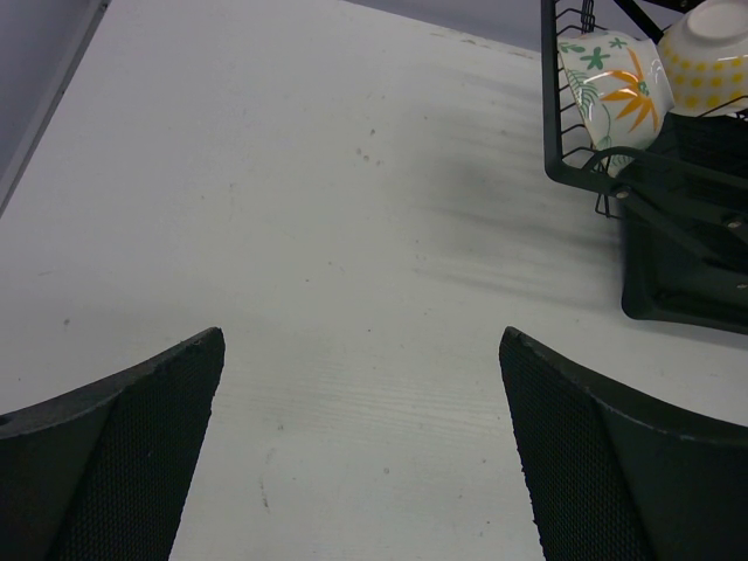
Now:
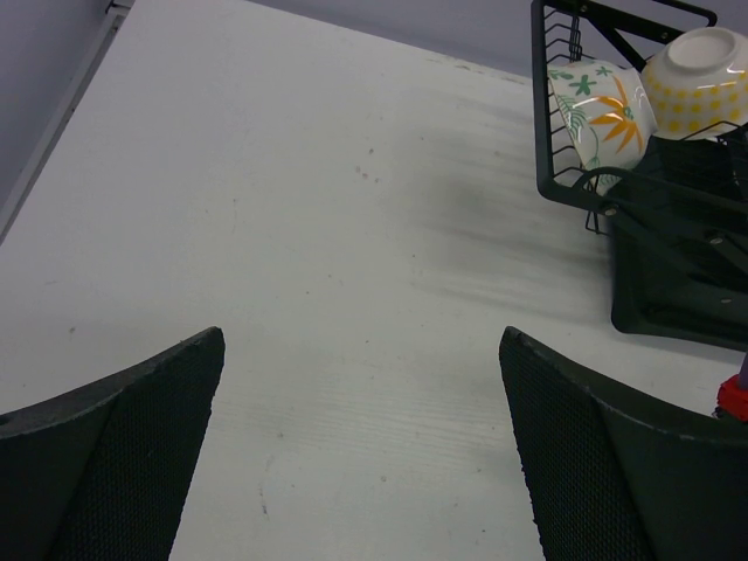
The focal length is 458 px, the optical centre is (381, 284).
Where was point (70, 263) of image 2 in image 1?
[64, 253]
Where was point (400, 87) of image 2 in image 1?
[402, 64]
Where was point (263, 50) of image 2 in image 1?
[259, 27]
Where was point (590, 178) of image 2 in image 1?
[601, 158]
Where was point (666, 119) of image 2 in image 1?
[684, 94]
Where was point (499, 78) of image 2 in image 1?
[506, 53]
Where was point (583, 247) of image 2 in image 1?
[593, 230]
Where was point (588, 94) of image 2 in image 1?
[600, 68]
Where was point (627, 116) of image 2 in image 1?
[642, 91]
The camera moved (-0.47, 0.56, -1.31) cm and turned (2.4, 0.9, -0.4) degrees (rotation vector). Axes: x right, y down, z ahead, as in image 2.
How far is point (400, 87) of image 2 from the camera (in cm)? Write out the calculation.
Match in image 1: (402, 64)
Lens distortion: small
With the camera's turn undone = (402, 64) rotated by (-2.4, -0.9, 0.4) degrees = (396, 87)
Disparity in x = 396 − 400 = -4 px, too small to triangulate
Depth ≈ 56.6 cm
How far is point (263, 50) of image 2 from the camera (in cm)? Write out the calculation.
Match in image 1: (259, 27)
Lens distortion: small
With the camera's turn undone = (259, 27) rotated by (-2.4, -0.9, 0.4) degrees = (256, 50)
Disparity in x = 256 − 263 = -7 px, too small to triangulate
Depth ≈ 54.2 cm
